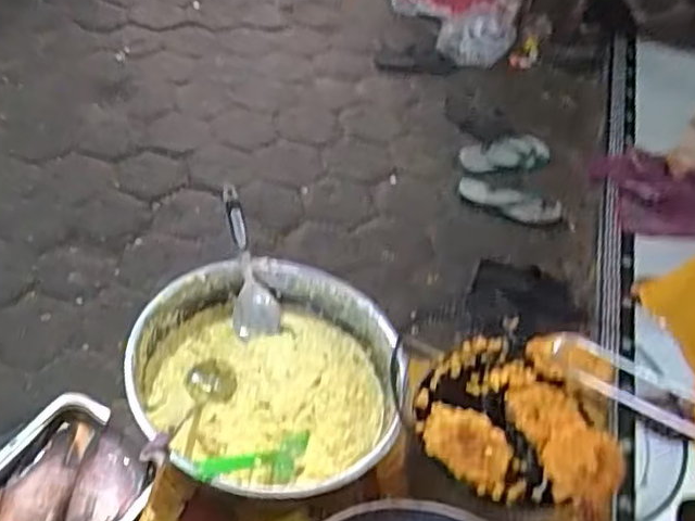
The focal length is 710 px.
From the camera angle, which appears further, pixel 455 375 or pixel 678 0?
pixel 678 0

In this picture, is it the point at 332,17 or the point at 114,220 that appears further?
the point at 332,17

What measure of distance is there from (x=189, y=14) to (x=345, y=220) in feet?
3.82

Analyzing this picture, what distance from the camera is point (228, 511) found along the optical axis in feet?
3.05

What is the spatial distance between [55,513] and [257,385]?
0.51m

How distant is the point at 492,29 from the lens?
2513mm

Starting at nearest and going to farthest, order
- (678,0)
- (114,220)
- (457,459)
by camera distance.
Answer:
(457,459), (114,220), (678,0)

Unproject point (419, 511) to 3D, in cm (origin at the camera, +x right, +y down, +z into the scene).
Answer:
(7.3, 26.7, 77.1)

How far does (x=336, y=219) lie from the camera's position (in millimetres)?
1874

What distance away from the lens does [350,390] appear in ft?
3.38

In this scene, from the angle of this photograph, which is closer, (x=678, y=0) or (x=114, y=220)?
(x=114, y=220)

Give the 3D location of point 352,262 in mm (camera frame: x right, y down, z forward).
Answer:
(5, 5, 1847)

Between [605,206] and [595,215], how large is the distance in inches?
1.20

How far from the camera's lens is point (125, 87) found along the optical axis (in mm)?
2176

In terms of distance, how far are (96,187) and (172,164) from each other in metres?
0.23

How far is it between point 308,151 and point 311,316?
1.01 meters

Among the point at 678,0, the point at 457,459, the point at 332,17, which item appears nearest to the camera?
the point at 457,459

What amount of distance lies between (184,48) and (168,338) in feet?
5.30

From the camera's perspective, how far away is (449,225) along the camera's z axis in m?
1.91

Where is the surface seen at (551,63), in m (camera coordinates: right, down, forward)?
(0.666, -0.663, 2.571)

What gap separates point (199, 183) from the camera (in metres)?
1.92

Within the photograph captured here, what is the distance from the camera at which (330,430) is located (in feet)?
3.21

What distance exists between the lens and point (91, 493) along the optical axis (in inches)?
47.16
